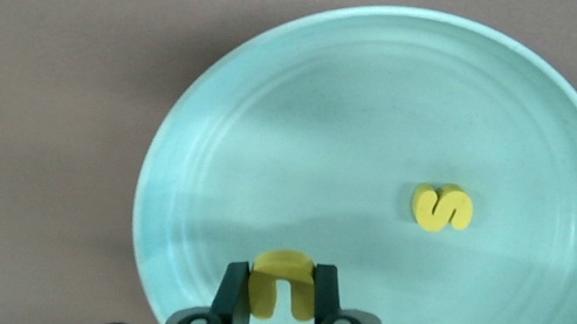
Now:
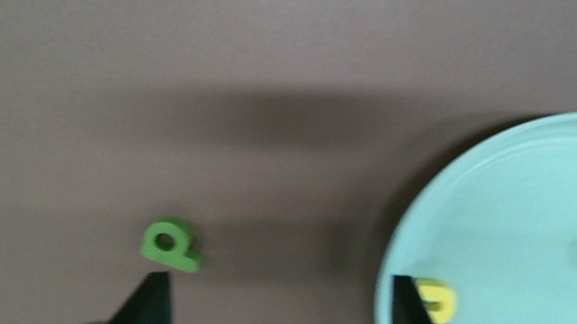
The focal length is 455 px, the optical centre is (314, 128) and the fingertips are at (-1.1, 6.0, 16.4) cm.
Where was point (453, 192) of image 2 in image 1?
[258, 97]
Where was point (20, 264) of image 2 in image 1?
out of view
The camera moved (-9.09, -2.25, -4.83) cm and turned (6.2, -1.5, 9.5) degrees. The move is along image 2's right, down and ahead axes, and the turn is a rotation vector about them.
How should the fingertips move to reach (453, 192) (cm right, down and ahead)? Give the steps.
Same point in image 1: (258, 97)
Lens distortion: small
Corrected for the turn = (258, 97) rotated by (-6.2, 1.5, -9.5) degrees = (270, 155)
Shift in x = 270 - 453 = -183 px
Pixels from centre = 270 - 314 = -44 px
Depth = (focal length × move right - pixels from centre × move ahead) / shift = (455 × (-9.09) - (-44) × (-4.83)) / (-183) = (-4135.95 - 212.52) / (-183) = -4348.47 / (-183) = 23.8 cm
Right of the camera = (x - centre x) × depth / focal length = (453 - 314) × 23.8 / 455 = 7.3 cm
Down from the camera = (y - centre y) × depth / focal length = (192 - 128) × 23.8 / 455 = 3.3 cm
Offset = (right, down, depth) - fingertips = (7.3, 3.3, 23.8) - (-1.1, 6.0, 16.4) = (8.4, -2.7, 7.4) cm
Would the fingertips close on that exact spot? no
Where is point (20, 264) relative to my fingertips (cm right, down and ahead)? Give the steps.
Same point in image 1: out of view, so can't triangulate
Estimated depth ≈ 25.7 cm
Right of the camera ≈ -16.8 cm
Down from the camera ≈ 7.8 cm
Offset = (right, down, depth) - fingertips = (-16.8, 7.8, 25.7) - (-1.1, 6.0, 16.4) = (-15.7, 1.8, 9.3) cm
Would the fingertips close on that exact spot? no
